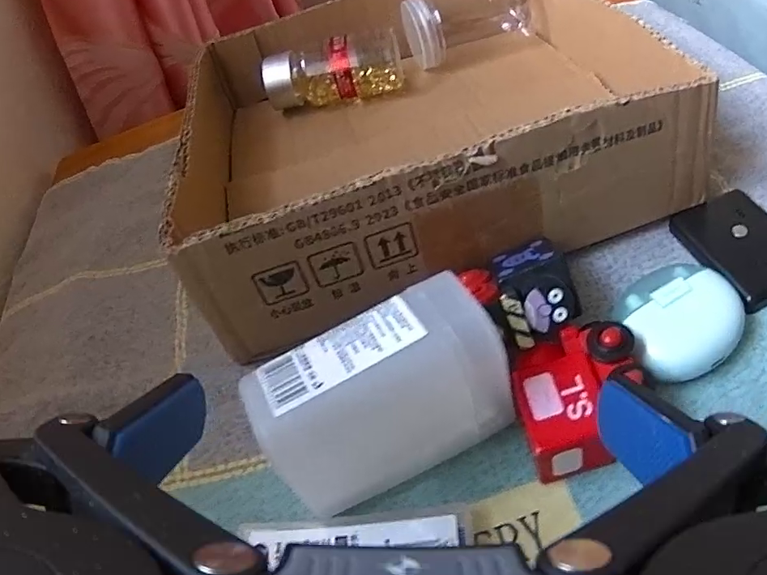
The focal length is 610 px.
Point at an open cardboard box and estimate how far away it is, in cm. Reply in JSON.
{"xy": [450, 172], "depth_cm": 23.1}
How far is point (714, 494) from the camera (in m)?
0.069
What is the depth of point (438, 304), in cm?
19.5
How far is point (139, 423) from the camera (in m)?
0.103
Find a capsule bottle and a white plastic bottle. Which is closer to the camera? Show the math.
Capsule bottle: at (337, 74), depth ~ 38.9 cm
White plastic bottle: at (377, 390), depth ~ 18.2 cm
Comparison: 18.2 < 38.9
Answer: white plastic bottle
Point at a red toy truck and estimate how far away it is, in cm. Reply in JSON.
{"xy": [564, 406], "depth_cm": 19.7}
